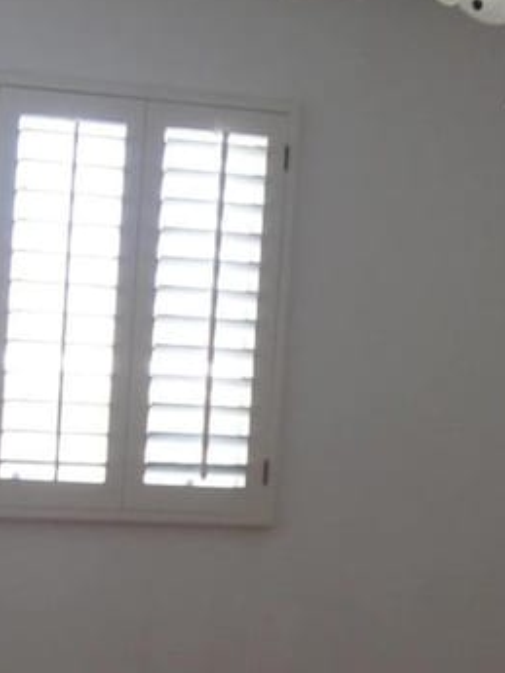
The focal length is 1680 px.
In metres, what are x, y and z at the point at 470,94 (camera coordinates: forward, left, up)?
(4.77, -0.61, 0.68)

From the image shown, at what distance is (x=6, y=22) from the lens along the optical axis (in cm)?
445

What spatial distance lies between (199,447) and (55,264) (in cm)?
62

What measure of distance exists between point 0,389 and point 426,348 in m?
1.20

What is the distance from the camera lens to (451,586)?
15.5 ft

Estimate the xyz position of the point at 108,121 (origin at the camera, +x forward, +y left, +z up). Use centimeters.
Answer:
(449, 38, 56)

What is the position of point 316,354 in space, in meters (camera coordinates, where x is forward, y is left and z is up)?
(4.65, -0.18, -0.05)

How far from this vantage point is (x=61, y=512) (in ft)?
14.6

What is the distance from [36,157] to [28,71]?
8.8 inches

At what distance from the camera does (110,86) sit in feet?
14.7

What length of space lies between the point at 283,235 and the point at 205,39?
56cm

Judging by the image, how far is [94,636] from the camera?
4487 mm

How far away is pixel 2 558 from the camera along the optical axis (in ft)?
14.5

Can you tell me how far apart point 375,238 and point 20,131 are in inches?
40.1

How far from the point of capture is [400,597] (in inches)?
185

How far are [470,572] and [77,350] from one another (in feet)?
4.25

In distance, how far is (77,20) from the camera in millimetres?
4498

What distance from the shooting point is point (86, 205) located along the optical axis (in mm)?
4477
